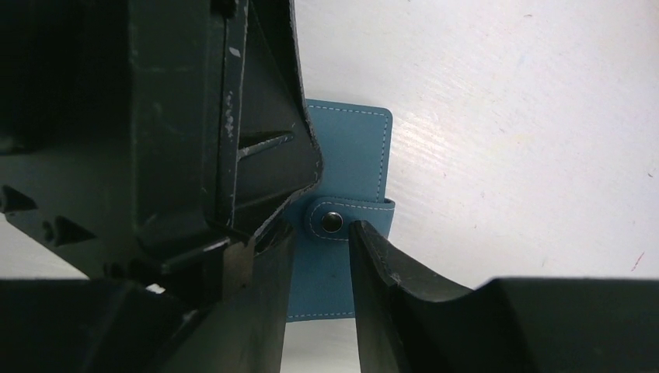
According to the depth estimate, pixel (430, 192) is one hundred eighty-three millimetres from the camera.
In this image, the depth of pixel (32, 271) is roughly one hundred thirty-five millimetres.
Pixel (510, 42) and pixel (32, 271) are two hundred forty-nine millimetres apart.
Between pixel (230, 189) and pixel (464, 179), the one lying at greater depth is pixel (464, 179).
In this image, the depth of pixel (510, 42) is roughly one hundred seventy-eight millimetres.
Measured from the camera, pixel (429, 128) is one hundred seventy-five millimetres away.
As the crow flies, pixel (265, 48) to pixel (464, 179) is one hundred forty millimetres.
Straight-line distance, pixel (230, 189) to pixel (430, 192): one hundred thirty-nine millimetres.
